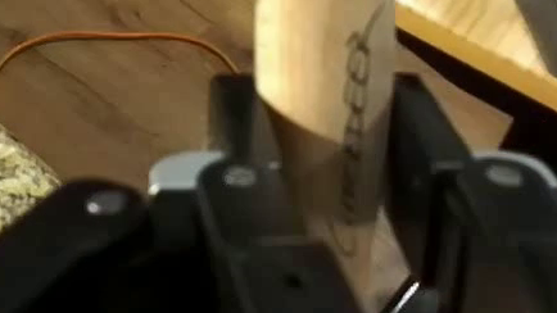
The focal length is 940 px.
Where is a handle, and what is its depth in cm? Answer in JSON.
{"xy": [322, 36], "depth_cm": 14.7}
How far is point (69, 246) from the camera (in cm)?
11.0
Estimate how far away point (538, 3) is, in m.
0.449
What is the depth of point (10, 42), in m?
1.554
